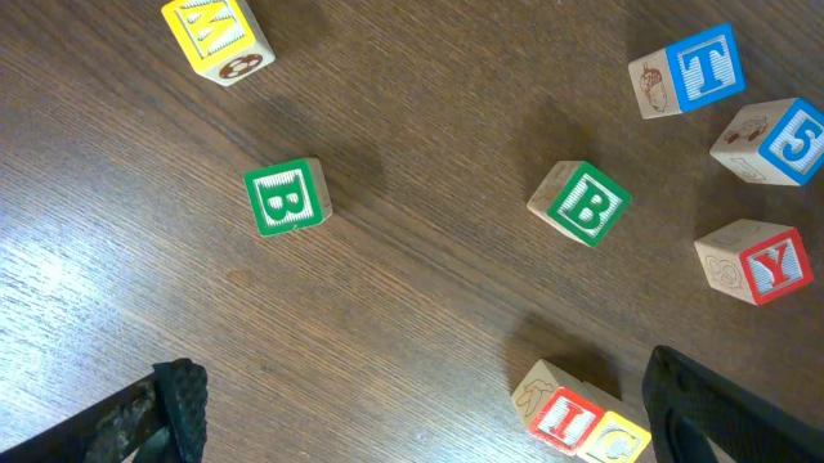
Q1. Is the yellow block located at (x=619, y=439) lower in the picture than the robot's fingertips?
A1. Yep.

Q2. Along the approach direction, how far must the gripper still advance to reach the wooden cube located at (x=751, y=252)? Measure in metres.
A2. About 0.104 m.

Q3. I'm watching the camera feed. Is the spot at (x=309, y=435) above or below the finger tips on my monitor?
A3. Below.

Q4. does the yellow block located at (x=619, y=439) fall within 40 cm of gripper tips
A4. Yep.

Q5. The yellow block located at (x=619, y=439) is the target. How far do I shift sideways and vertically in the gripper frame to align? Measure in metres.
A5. Right: 0.107 m, then down: 0.117 m.

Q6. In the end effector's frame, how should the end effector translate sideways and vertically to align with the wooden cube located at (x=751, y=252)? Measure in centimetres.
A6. Right: 16.4 cm, then down: 2.4 cm.

